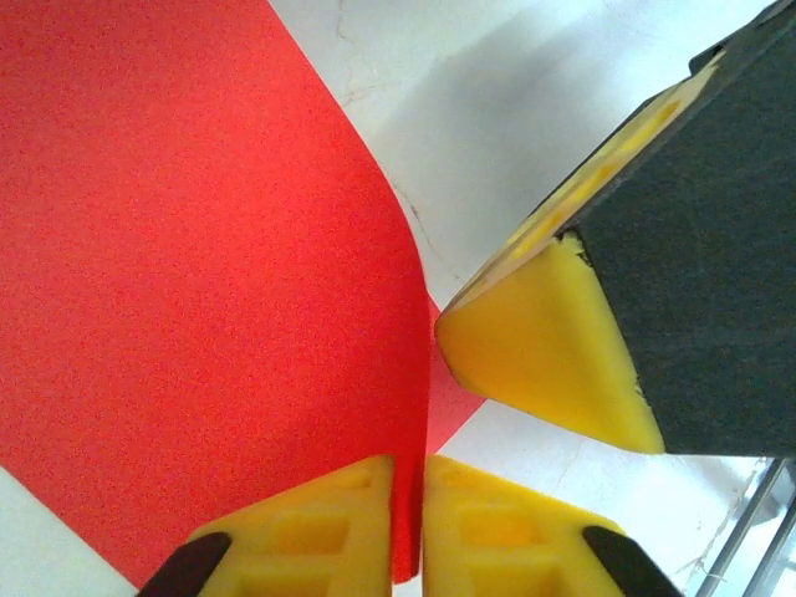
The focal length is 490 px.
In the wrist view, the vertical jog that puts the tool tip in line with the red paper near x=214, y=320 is 0.017 meters up.
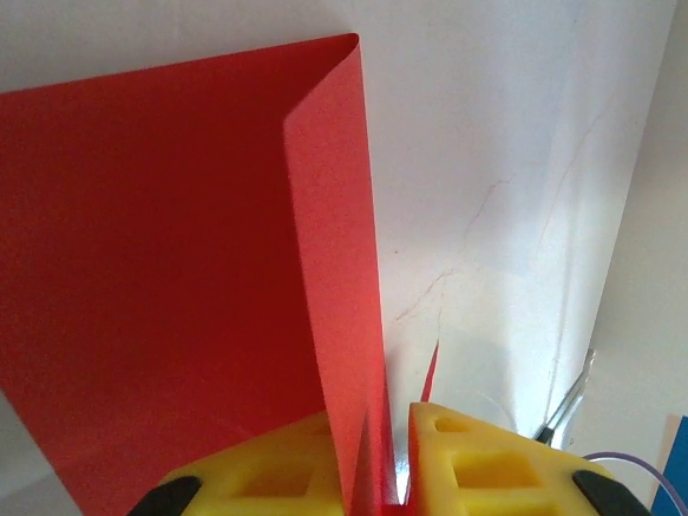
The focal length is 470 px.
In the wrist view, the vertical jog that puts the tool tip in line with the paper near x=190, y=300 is 0.020 meters up.
